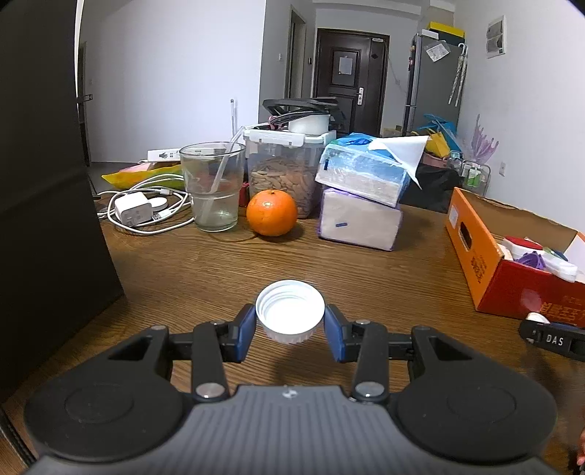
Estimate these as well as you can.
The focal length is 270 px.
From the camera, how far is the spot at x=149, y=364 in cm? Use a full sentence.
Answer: The depth of the spot at x=149, y=364 is 6.7 cm.
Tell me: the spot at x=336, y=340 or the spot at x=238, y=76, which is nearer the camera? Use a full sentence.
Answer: Of the spot at x=238, y=76 and the spot at x=336, y=340, the one nearer the lens is the spot at x=336, y=340.
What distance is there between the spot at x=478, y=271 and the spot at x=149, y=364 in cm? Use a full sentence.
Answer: The straight-line distance between the spot at x=478, y=271 and the spot at x=149, y=364 is 31.5 cm.
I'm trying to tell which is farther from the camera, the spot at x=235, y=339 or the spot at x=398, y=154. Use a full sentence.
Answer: Out of the spot at x=235, y=339 and the spot at x=398, y=154, the one further from the camera is the spot at x=398, y=154.
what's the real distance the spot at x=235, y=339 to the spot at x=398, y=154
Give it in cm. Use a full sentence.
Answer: Measured in 3D, the distance from the spot at x=235, y=339 to the spot at x=398, y=154 is 32.9 cm.
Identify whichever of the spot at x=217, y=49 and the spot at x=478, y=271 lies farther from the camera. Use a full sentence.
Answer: In terms of distance to the camera, between the spot at x=217, y=49 and the spot at x=478, y=271 the larger belongs to the spot at x=217, y=49.
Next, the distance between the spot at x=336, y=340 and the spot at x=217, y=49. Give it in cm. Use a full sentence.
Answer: The direct distance between the spot at x=336, y=340 and the spot at x=217, y=49 works out to 284.5 cm.
